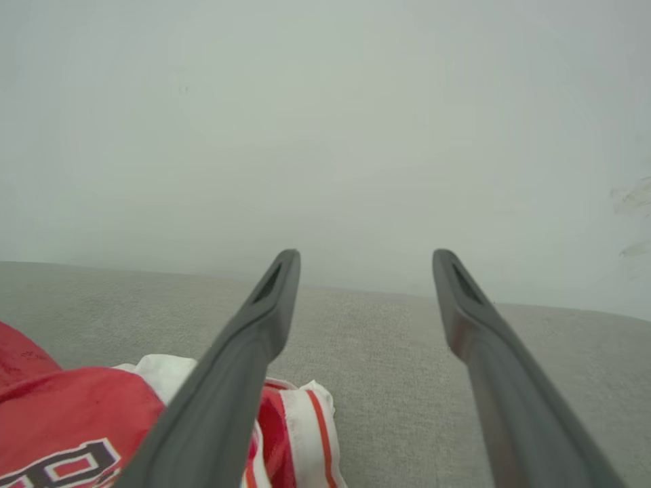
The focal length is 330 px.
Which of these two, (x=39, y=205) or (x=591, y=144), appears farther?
(x=39, y=205)

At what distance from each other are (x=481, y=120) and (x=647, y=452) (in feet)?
1.415

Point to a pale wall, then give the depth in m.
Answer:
[364, 121], 0.514 m

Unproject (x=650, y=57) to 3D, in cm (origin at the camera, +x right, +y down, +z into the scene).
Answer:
(44.5, -25.8, 38.6)

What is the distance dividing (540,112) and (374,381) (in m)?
0.448

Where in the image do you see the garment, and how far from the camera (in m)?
(51,420), 0.200 m

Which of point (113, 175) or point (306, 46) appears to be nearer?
point (306, 46)

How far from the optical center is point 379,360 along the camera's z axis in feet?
0.976

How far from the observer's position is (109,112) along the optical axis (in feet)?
2.022

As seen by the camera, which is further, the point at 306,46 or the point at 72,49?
the point at 72,49

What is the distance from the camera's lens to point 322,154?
0.550 m

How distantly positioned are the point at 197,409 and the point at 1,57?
88.1 cm

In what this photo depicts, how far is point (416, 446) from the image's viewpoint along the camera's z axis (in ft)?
0.723

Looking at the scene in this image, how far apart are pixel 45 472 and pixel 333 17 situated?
553 millimetres

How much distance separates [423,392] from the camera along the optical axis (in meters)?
0.263

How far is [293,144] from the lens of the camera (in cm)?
55.6

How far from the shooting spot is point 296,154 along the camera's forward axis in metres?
0.561

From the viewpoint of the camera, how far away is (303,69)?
0.508 meters

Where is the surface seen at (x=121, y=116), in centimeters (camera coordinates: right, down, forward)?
(-36.0, -22.7, 61.4)
